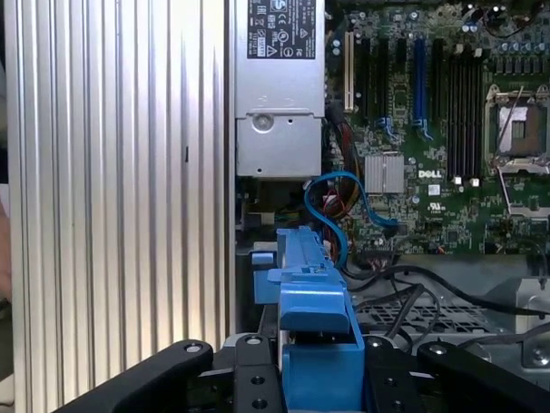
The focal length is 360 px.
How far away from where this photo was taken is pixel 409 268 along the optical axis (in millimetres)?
419

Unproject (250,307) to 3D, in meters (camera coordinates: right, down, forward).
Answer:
(-0.019, 0.081, 0.290)

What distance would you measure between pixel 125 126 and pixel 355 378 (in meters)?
0.403

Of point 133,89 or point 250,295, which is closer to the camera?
point 250,295

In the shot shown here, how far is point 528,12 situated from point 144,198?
0.485m

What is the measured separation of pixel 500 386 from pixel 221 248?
355mm

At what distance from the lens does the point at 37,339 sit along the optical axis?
1.406ft

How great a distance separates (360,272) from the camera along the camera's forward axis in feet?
1.365

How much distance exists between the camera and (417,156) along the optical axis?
40.9 centimetres

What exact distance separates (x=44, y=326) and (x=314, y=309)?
0.450m

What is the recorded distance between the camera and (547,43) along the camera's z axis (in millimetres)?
402

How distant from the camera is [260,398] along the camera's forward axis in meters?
0.085

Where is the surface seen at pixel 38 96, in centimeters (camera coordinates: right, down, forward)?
(-28.2, -13.1, 42.4)

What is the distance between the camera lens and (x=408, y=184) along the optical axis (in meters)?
0.410

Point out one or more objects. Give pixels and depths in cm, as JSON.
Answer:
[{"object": "silver power supply", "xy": [279, 94], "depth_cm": 26.3}]

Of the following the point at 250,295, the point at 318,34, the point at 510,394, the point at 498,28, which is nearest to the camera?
the point at 510,394

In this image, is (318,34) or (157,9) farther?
(157,9)

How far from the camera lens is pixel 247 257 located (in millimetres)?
280
